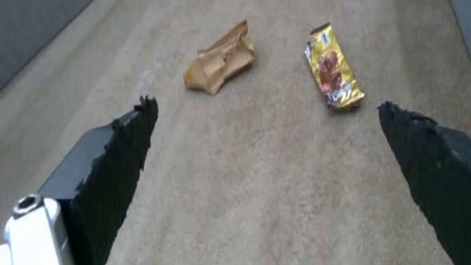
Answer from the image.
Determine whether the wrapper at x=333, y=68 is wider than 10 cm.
no
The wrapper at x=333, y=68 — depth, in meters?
approximately 0.593 m
